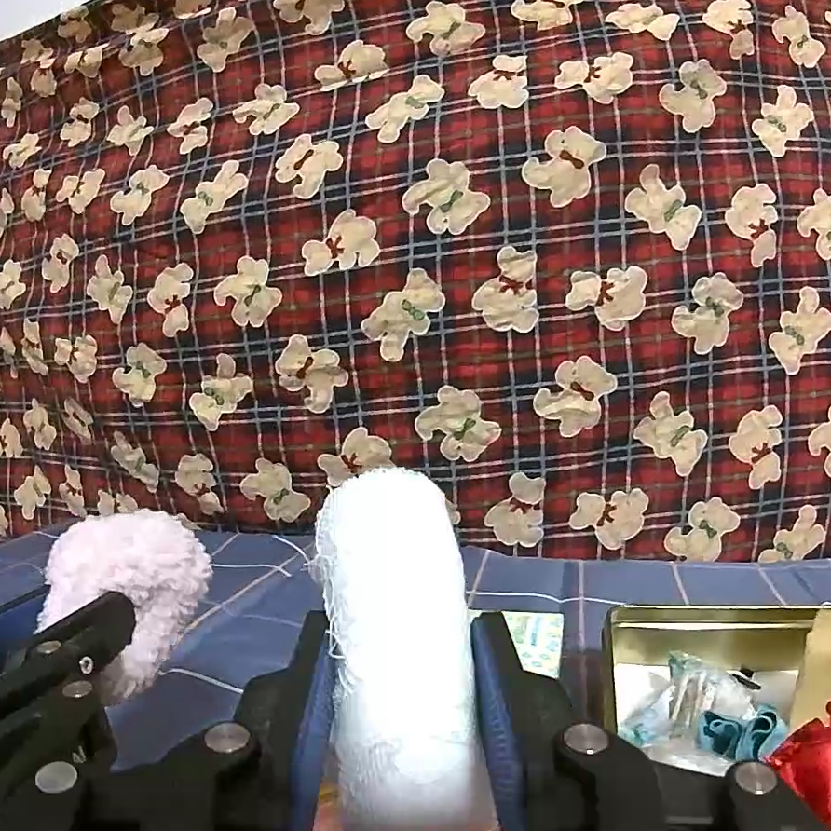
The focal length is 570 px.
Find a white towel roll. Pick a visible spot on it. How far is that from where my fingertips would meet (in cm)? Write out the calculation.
Where the fingertips would meet: at (404, 638), depth ≈ 12.9 cm
White towel roll: at (411, 766), depth ≈ 9.4 cm
Ahead = object depth - fingertip depth = 9.4 - 12.9 = -3.5 cm
Right of the fingertips ≈ 0.1 cm
Down from the fingertips ≈ 1.5 cm
Total distance = √(ahead² + right² + down²) = √((-3.5)² + 0.1² + 1.5²) = 3.8 cm
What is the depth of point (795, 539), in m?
0.471
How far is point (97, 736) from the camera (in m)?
0.098
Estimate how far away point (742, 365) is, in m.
0.453
